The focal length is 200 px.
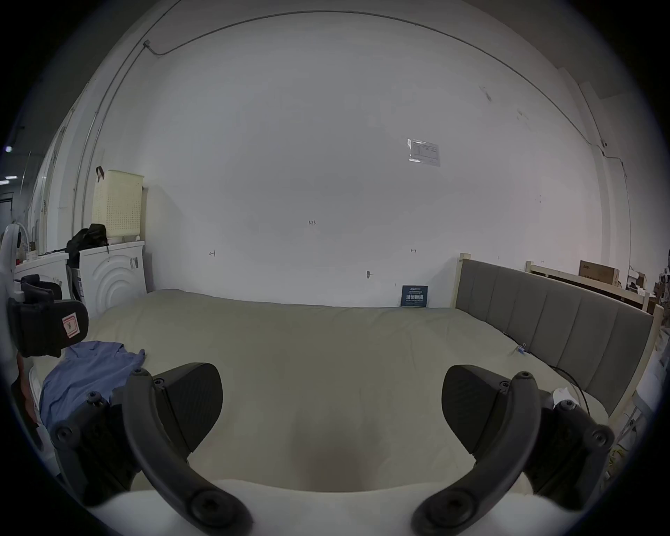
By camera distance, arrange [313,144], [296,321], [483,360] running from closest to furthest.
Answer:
[483,360] < [296,321] < [313,144]

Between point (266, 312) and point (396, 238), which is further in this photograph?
point (396, 238)

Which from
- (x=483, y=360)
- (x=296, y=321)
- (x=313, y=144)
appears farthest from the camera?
(x=313, y=144)

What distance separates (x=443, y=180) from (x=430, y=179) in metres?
0.095

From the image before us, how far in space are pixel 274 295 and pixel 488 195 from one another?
1.602 metres

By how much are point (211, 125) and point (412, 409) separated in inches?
69.36

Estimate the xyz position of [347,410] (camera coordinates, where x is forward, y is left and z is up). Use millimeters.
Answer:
(375, -27, -323)

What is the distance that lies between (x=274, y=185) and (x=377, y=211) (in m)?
0.612

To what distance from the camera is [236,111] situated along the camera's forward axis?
939 millimetres

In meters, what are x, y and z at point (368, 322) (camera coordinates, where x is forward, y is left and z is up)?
(0.884, -0.155, -0.248)

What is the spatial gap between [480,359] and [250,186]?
1.381 meters

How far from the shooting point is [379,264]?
113.3 centimetres

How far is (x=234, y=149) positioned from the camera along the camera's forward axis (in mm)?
994

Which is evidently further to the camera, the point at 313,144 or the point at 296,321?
the point at 313,144

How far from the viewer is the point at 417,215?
109.3 cm

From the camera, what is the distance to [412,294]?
45.67 inches

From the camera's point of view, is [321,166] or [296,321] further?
[321,166]

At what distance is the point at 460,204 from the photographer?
1.083 metres

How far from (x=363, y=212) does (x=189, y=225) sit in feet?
3.680

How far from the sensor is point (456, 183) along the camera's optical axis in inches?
41.76

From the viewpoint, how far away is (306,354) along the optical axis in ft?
1.969

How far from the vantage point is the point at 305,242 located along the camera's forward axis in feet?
3.617

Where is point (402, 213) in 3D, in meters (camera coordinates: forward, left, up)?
(1.090, -0.392, 0.321)
